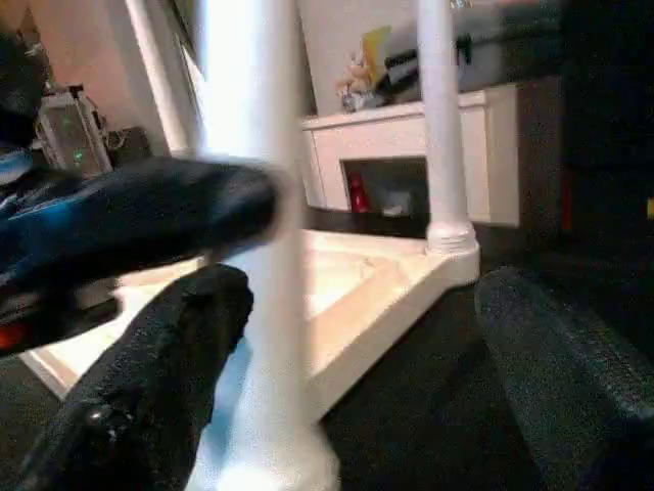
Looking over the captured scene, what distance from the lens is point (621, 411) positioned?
5.2 cm

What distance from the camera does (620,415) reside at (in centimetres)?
5.2

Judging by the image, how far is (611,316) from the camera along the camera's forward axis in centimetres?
33.8

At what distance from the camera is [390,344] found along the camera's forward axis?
35.3 centimetres

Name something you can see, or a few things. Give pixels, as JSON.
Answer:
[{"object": "leg", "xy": [276, 327]}]

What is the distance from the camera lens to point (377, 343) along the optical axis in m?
0.339
